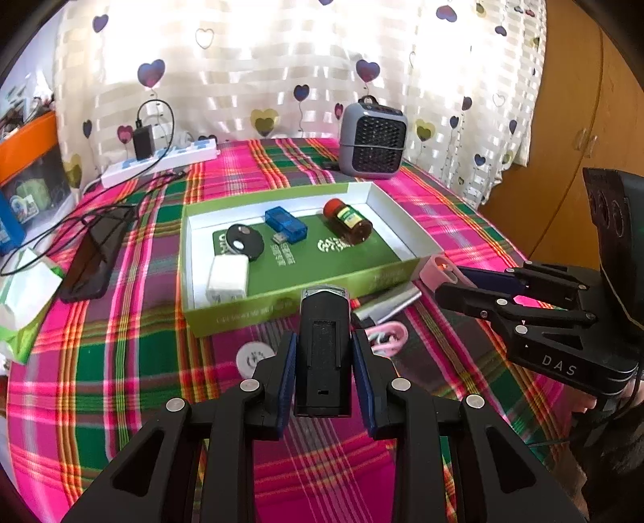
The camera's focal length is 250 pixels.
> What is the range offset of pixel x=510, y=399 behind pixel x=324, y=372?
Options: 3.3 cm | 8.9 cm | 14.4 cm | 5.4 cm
5.4 cm
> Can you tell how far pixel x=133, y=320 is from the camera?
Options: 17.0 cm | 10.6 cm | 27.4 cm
17.0 cm
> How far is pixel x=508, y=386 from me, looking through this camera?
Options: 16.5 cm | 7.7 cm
16.5 cm
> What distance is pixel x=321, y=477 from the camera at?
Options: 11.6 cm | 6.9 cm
11.6 cm
